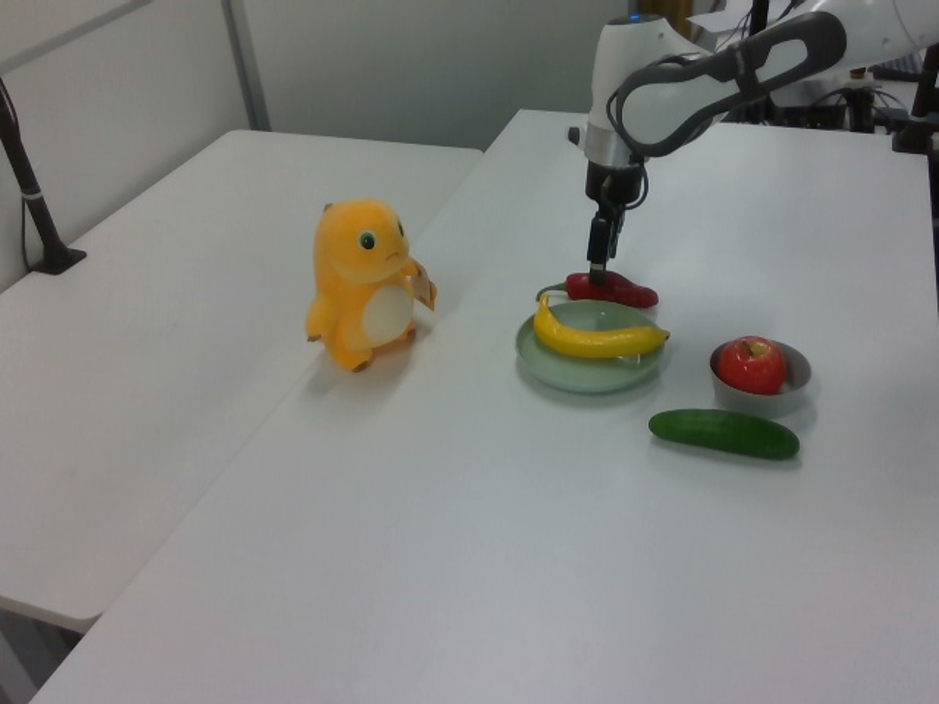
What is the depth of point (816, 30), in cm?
90.7
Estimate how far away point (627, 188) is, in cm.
118.3
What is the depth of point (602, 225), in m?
1.18
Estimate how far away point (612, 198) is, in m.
1.19
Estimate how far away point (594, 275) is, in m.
1.23
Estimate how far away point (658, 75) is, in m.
1.00
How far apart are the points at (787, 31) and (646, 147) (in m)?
0.19
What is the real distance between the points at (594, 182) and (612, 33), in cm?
19.2
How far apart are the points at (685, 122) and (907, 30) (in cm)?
23.2
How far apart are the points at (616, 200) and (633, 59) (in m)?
0.18
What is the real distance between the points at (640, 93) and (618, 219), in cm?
24.0
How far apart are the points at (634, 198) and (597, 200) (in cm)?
4.9
